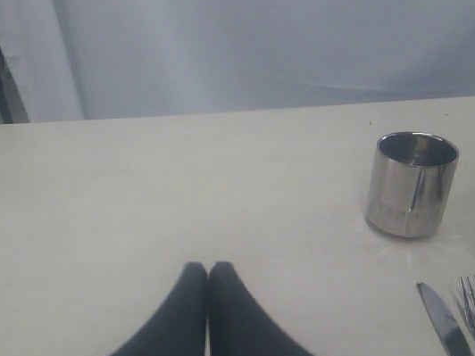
Operator: In the real world, how long is the cup?
(1) 9.8 cm (2) 18.9 cm (3) 69.9 cm (4) 36.4 cm
Robot: 1
Operator: Which is closer to the camera if you compare the knife and the cup?
(1) the cup (2) the knife
Robot: 2
Operator: Estimate the true distance between the knife at pixel (447, 329) and the cup at pixel (392, 210).
(1) 6.3 cm (2) 11.1 cm (3) 19.4 cm
Robot: 2
